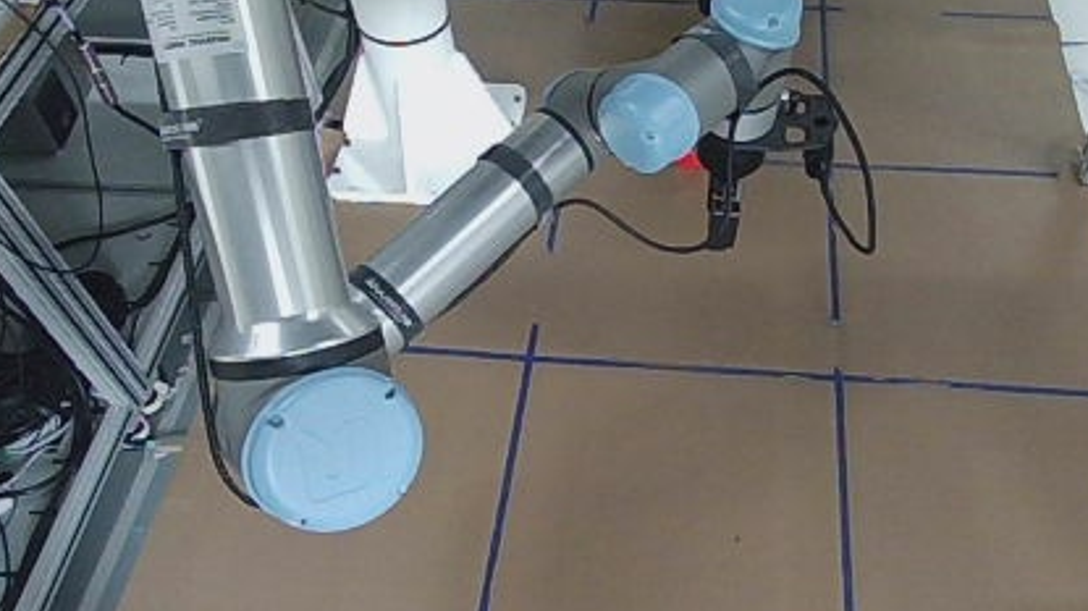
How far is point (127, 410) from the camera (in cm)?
207.4
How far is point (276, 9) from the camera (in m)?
0.596
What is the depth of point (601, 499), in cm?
113.9
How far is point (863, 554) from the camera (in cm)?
109.9
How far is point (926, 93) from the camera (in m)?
1.571
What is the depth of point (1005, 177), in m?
1.457
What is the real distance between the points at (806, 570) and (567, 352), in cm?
42.1
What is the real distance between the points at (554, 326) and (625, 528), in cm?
32.0
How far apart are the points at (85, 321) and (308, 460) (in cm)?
159.7
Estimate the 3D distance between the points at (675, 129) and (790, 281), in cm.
58.8
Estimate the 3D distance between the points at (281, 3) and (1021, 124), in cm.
123.9
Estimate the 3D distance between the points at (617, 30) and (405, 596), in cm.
105.8
